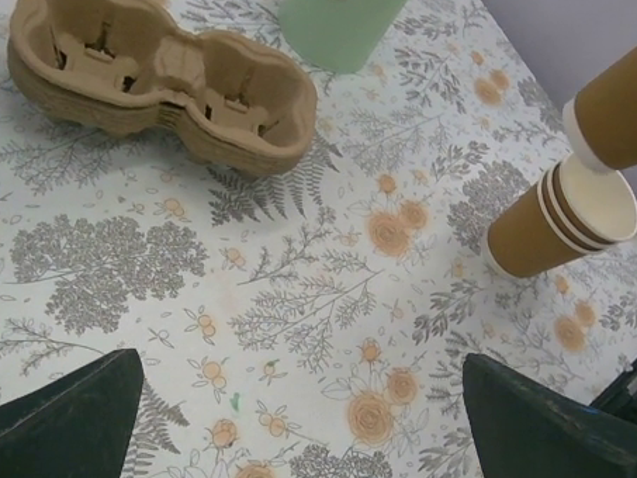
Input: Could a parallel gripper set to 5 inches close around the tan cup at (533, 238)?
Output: yes
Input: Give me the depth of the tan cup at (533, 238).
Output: roughly 48.6 centimetres
